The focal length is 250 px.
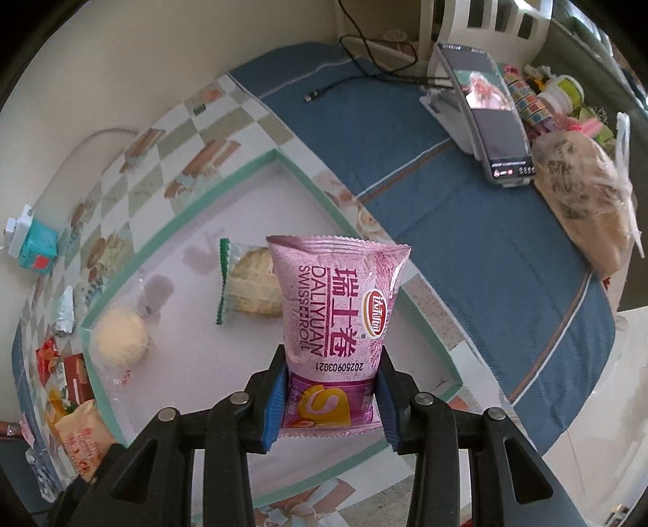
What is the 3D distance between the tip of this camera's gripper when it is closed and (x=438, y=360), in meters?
0.08

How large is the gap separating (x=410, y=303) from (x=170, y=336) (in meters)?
0.20

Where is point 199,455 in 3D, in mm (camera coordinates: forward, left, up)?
(154, 110, -145)

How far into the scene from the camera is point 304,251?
9.6 cm

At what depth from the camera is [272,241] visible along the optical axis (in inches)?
3.81

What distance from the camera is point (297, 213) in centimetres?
19.9

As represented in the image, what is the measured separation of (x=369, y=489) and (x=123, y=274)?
286 millimetres

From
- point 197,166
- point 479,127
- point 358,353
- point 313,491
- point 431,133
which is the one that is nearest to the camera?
point 358,353

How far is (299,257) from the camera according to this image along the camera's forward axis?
94 millimetres

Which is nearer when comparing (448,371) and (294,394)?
(294,394)

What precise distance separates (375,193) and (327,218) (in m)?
0.05

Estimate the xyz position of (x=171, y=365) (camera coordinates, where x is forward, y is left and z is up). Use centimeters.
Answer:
(17.9, 13.7, -7.0)

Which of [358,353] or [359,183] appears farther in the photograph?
[359,183]

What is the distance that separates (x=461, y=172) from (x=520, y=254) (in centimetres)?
9.6

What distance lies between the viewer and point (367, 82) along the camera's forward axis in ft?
0.81

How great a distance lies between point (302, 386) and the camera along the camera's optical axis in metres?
0.09

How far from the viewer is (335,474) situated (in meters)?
0.12

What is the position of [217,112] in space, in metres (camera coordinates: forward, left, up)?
(0.262, 0.156, 0.244)

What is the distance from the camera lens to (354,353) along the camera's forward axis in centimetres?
9.3

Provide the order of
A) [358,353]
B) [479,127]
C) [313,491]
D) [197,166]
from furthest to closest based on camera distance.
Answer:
[197,166]
[479,127]
[313,491]
[358,353]

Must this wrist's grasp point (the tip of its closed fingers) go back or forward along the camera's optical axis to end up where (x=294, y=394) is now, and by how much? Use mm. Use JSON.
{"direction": "back", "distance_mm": 33}

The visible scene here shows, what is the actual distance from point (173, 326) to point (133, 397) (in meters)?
0.10

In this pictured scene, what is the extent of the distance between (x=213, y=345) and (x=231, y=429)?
0.14 m

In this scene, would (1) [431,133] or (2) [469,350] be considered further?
(1) [431,133]

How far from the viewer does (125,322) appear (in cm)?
16.4

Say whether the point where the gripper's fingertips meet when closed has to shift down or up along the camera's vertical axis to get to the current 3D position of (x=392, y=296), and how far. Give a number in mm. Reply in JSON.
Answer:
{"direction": "up", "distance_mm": 32}

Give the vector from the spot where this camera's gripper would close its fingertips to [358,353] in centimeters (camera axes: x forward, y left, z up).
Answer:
(-3.6, -1.1, 1.0)
